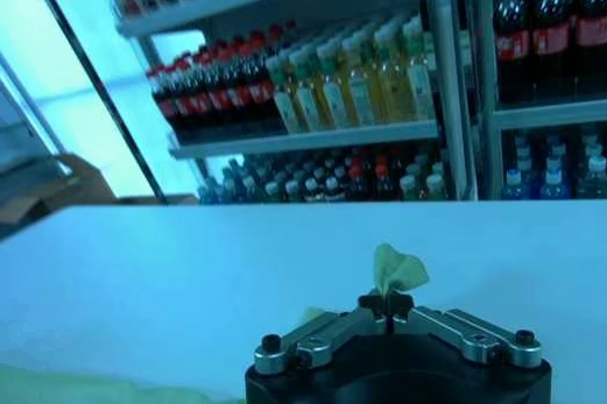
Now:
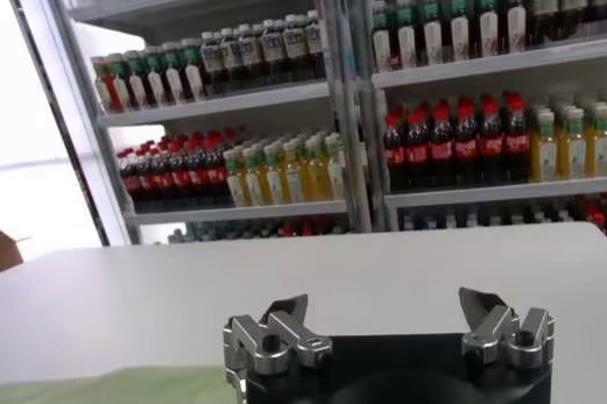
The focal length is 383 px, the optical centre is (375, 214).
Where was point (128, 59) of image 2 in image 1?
out of view
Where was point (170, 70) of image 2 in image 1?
out of view
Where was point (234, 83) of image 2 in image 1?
out of view
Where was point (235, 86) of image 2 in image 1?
out of view
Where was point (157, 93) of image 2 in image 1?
out of view
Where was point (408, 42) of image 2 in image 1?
out of view
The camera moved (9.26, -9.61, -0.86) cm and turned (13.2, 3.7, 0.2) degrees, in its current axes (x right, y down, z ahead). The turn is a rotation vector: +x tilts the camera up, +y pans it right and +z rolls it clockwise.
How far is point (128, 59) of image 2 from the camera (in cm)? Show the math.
Same point in image 1: out of view, so can't triangulate
Depth ≈ 116.9 cm
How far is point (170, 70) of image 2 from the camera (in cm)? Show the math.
Same point in image 1: out of view, so can't triangulate
Depth ≈ 113.5 cm
